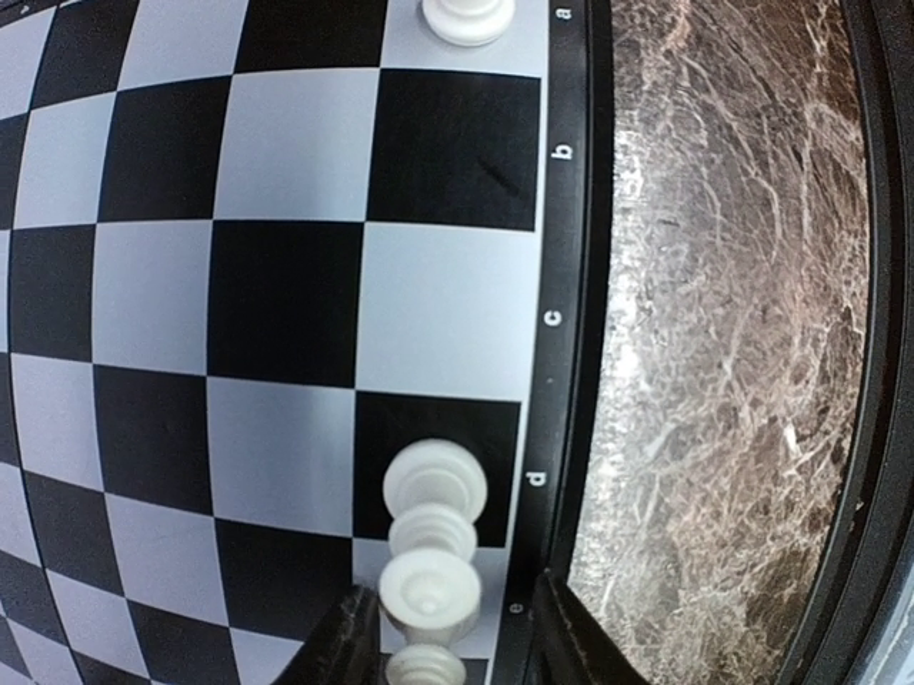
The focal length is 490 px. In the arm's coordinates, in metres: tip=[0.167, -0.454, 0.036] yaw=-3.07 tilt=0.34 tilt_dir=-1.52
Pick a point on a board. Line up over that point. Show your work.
Board: pixel (274, 207)
Where the gripper would land: (456, 603)
Offset right in the image: about -0.033 m
Offset up in the image: about 0.081 m
Image right, in the arm's axes = (cos(yaw), sin(yaw)) = (cos(-3.07), sin(-3.07)) = (-0.997, -0.072)
Image up, in the arm's axes = (-sin(yaw), cos(yaw)) = (0.072, -0.997)
Move = offset right * image right + offset up * image up = -0.033 * (-0.997, -0.072) + 0.081 * (0.072, -0.997) = (0.039, -0.078) m
Goal = tip + move = (0.167, -0.454) + (0.039, -0.078) = (0.206, -0.532) m
Length of the move = sqrt(0.039^2 + (-0.078)^2) = 0.087 m
Already lined up (within 0.02 m)? 0.087 >= 0.02, so no
